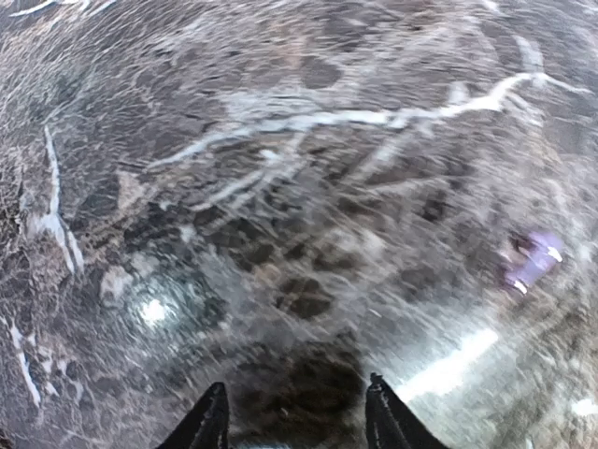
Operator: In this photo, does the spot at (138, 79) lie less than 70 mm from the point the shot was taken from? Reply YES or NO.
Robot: NO
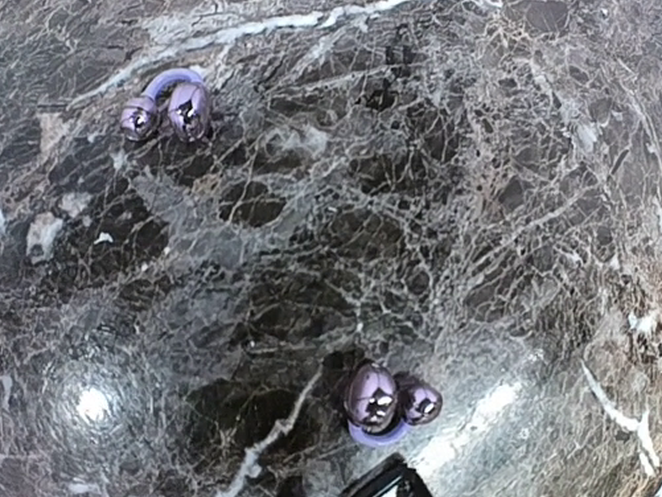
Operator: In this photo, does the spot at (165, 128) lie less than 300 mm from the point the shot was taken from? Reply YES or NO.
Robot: YES
